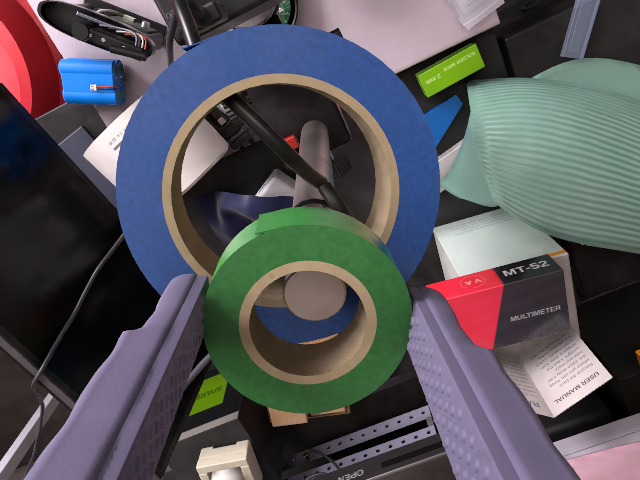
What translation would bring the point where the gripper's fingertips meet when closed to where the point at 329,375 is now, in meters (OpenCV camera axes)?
(0.007, 0.021, -0.006)

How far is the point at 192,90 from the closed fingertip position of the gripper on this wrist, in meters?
0.078

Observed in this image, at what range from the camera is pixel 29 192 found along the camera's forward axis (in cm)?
51.1

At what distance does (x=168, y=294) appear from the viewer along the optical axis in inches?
5.77

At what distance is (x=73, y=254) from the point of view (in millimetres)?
519

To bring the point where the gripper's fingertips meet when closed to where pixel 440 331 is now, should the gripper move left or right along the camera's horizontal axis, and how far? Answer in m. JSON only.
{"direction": "right", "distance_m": 0.036}

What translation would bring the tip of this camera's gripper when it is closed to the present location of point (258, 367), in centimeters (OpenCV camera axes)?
(-1.5, 1.8, -0.8)

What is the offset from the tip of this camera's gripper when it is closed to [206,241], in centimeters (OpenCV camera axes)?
(-14.3, -1.9, 51.2)

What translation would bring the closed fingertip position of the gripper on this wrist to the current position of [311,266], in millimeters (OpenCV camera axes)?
(2, -13, -18)

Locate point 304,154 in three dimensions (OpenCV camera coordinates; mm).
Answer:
(-9, -47, 291)

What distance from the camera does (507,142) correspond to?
534 mm

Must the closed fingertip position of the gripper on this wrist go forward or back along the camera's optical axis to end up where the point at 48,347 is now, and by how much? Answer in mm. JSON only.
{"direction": "forward", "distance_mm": 278}

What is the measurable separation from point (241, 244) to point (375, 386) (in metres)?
0.061

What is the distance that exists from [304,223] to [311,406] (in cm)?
5.9

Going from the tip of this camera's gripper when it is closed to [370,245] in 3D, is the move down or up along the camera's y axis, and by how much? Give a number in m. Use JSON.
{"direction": "up", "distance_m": 0.019}

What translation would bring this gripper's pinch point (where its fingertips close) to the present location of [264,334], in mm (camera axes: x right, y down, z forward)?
(-14, 10, 4)

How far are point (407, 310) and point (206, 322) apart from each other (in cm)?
5.9

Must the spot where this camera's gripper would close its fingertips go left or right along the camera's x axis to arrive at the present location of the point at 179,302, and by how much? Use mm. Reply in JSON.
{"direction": "left", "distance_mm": 34}

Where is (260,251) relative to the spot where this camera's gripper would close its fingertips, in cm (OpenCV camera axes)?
(-1.3, -1.7, -2.0)

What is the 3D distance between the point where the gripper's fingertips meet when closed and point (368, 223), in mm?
57
